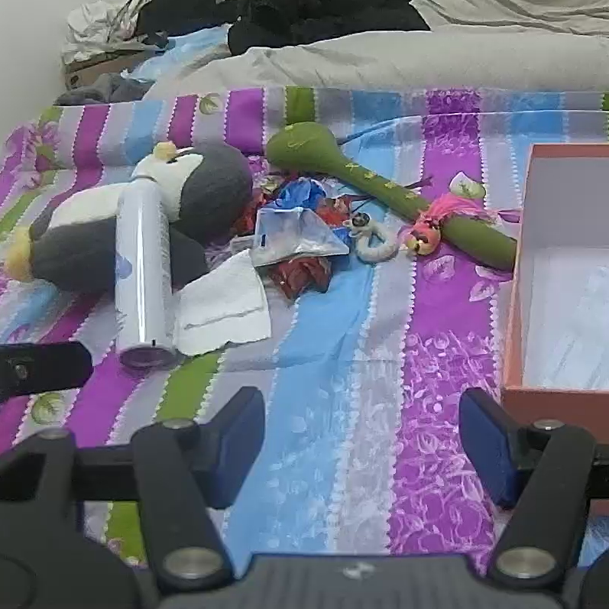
Splitting the image with a vertical line between the white spray can at pixel (143, 273) and the green long-handled massage stick at pixel (391, 189), is the white spray can at pixel (143, 273) in the left or right part? Answer in JSON.
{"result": "left"}

If a reach ended at the green long-handled massage stick at pixel (391, 189) instead of the white tissue at pixel (227, 304), which way must the arm go to fix it, right or left? Answer in JSON.
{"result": "left"}

Suppose the image is mirrored top-to-bottom; is the green long-handled massage stick at pixel (391, 189) then positioned higher in it than the white tissue at pixel (227, 304)? Answer in JSON.
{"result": "no"}

